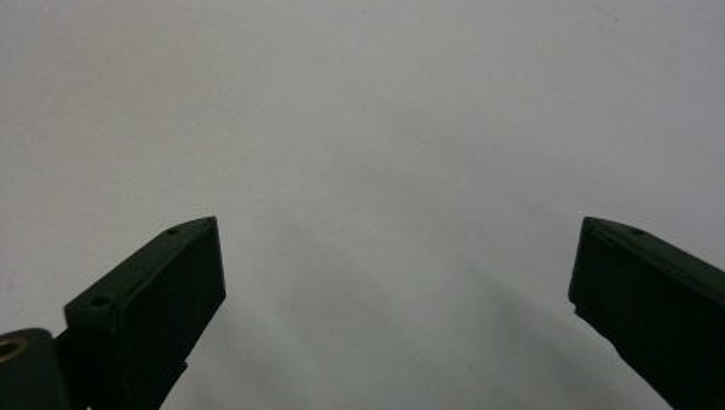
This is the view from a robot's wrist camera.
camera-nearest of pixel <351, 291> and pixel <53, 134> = Pixel <351, 291>
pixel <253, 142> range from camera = 6.1 inches
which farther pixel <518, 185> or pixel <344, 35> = Pixel <344, 35>
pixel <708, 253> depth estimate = 5.0 inches
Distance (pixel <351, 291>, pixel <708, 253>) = 4.9 inches
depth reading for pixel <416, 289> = 4.8 inches
